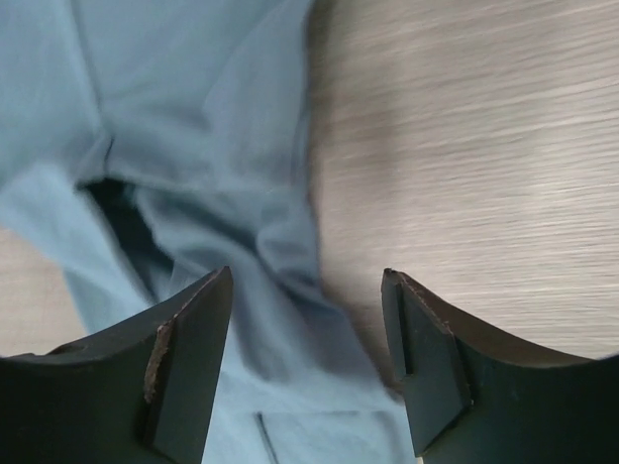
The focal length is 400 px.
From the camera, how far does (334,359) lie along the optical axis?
7.81 inches

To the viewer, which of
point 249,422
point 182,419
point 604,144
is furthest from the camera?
point 249,422

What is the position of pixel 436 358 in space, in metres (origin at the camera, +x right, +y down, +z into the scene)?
(0.029, 0.029, 0.090)

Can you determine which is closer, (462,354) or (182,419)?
(462,354)

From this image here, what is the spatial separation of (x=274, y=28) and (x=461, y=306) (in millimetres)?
174

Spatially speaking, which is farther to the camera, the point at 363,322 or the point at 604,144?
the point at 363,322

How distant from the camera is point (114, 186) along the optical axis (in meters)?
0.23

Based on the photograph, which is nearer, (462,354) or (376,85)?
(462,354)

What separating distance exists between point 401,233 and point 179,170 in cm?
12.7

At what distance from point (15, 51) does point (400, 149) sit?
0.776 feet

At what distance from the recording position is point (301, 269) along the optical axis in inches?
8.93

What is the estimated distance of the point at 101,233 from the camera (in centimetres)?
20.3

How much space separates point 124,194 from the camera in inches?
9.15

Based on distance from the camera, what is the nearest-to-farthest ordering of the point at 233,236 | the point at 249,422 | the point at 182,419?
the point at 182,419, the point at 233,236, the point at 249,422

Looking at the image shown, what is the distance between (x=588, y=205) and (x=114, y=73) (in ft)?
0.85

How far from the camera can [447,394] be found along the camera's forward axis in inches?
3.24

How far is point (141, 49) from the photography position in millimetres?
217

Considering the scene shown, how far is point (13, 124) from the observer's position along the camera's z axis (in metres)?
0.26

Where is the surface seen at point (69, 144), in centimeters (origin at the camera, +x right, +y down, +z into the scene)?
(-14.3, -5.2, 23.4)

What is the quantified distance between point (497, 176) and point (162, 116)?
185 mm

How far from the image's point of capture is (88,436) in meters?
0.06

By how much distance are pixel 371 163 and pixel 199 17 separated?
4.58 inches

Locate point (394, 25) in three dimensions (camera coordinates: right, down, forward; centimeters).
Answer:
(3.9, -9.5, 18.1)
